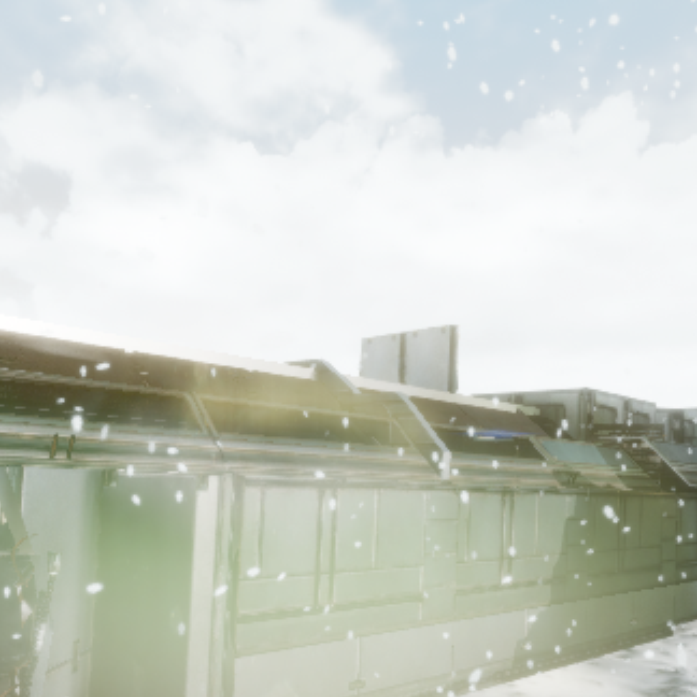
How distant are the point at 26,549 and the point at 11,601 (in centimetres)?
895

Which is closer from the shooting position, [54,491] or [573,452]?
[54,491]

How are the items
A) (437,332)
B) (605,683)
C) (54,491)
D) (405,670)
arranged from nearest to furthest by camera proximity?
(54,491) < (405,670) < (605,683) < (437,332)

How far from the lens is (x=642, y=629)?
12846 mm

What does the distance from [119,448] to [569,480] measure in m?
8.30

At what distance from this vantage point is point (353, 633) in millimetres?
7758

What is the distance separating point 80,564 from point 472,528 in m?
5.70

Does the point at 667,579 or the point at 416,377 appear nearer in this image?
the point at 667,579

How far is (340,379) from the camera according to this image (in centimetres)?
1142

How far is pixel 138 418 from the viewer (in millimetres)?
13133

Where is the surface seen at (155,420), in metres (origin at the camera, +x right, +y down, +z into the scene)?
(-3.86, 1.52, 13.39)

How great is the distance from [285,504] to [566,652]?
21.4ft

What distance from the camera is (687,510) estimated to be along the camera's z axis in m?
14.6

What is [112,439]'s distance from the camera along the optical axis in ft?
21.5

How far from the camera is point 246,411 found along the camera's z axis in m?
13.1

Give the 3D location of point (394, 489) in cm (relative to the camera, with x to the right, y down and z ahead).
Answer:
(56, 182, 848)

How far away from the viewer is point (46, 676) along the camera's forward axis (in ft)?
16.1

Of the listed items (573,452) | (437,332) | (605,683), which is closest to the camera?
(605,683)

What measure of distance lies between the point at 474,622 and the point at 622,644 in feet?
15.2

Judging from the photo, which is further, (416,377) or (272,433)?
(416,377)

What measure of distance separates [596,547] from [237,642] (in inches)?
297

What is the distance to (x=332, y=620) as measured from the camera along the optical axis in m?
7.55

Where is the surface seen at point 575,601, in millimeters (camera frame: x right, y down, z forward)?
(3746, 4273, 11261)
